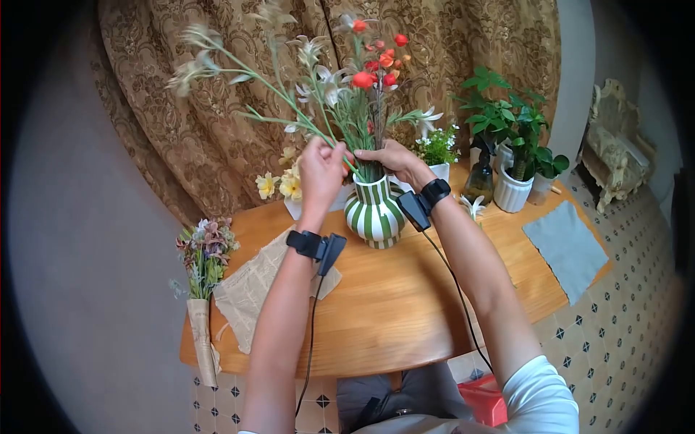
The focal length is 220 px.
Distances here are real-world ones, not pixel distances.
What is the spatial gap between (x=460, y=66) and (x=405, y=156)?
738 mm

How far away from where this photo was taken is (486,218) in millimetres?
545

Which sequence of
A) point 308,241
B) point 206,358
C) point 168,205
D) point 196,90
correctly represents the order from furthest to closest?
point 168,205
point 196,90
point 206,358
point 308,241

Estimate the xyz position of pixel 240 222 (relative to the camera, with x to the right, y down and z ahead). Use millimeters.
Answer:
(-406, -7, 766)

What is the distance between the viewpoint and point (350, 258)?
0.568 metres

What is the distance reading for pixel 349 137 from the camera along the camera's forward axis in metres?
0.426

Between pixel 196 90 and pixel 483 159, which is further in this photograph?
pixel 196 90

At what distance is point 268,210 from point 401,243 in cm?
49.4

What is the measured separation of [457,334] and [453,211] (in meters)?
0.265

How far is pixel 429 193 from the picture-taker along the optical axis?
0.345 meters

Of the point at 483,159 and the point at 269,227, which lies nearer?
the point at 483,159

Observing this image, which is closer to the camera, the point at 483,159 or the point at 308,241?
the point at 308,241

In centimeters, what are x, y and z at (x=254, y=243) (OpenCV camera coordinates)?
(-31.7, 6.3, 70.3)

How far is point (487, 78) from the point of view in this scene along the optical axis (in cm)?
40.7

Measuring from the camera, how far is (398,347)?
0.396 metres

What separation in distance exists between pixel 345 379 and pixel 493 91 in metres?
1.181

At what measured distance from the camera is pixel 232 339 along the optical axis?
1.596 ft

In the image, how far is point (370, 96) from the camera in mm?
393

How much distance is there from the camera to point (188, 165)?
0.866 meters

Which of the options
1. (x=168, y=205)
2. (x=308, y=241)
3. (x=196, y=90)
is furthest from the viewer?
(x=168, y=205)

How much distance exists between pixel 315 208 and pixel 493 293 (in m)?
0.294

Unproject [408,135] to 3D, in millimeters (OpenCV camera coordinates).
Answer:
(252, -376, 867)

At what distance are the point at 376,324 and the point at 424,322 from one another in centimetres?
10.3
